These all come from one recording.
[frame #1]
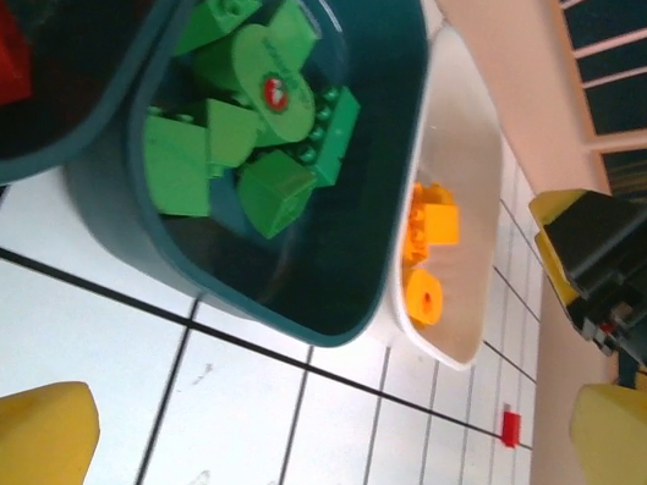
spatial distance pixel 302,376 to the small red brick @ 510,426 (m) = 0.439
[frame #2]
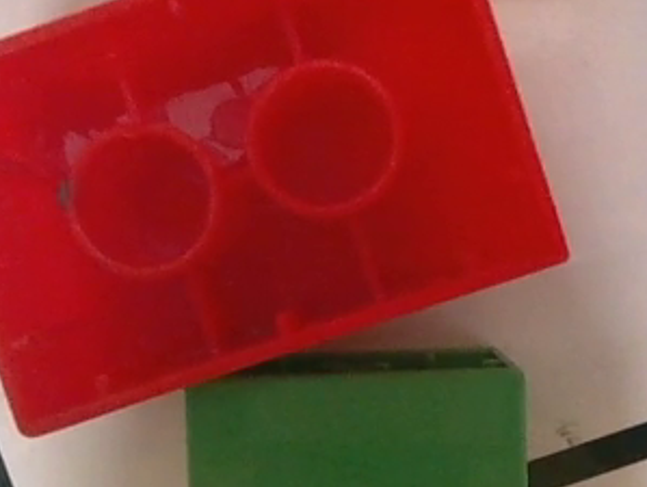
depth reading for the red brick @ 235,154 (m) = 0.073
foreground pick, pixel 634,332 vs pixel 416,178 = pixel 416,178
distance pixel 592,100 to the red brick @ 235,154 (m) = 0.041
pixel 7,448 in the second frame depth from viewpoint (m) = 0.095
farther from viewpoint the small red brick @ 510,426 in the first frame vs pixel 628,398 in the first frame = small red brick @ 510,426 in the first frame
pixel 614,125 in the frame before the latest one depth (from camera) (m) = 0.620
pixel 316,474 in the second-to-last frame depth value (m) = 0.315
